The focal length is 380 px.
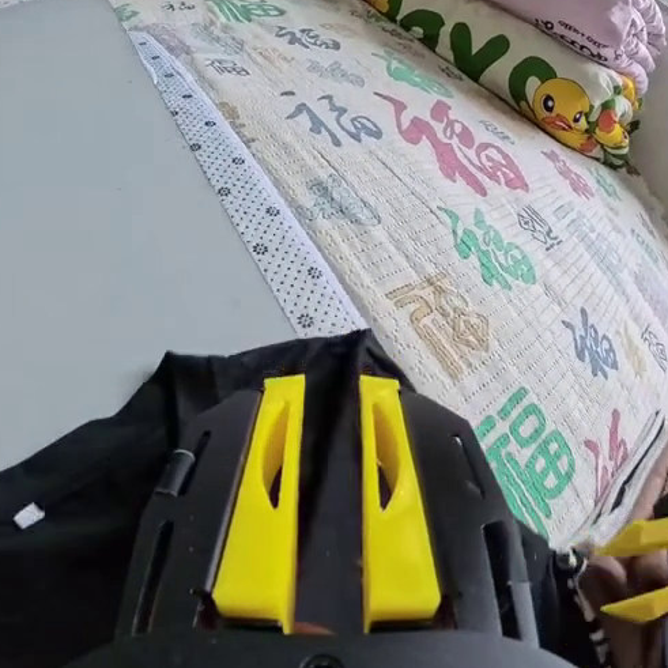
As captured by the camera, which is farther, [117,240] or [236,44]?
[236,44]

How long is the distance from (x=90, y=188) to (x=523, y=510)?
1.180 feet

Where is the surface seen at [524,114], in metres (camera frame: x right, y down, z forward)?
(0.388, -0.461, 0.668)

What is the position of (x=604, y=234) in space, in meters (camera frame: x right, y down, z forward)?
(0.420, -0.165, 0.503)

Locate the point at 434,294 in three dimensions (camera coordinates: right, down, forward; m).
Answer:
(0.074, -0.030, 0.278)

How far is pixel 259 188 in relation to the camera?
0.271 metres

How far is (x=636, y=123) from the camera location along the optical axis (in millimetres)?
864

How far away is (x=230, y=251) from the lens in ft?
0.765

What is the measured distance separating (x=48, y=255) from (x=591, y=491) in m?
0.410

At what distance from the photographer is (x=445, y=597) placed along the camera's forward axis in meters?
0.056

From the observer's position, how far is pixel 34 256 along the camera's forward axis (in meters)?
0.185

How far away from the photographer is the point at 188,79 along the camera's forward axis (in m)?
0.332

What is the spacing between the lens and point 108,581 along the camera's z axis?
4.56 inches

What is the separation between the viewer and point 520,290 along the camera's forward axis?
12.64 inches

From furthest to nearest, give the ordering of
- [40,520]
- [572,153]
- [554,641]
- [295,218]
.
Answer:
[572,153] → [295,218] → [554,641] → [40,520]

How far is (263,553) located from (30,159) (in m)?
0.316

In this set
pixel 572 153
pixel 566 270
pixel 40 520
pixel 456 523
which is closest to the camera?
pixel 456 523

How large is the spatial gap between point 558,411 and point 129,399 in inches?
11.46

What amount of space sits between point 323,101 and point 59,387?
0.382 meters

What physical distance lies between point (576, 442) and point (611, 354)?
5.54 inches

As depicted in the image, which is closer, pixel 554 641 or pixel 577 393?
pixel 554 641

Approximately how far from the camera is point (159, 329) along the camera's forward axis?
19.0cm

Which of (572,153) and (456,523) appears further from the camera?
(572,153)
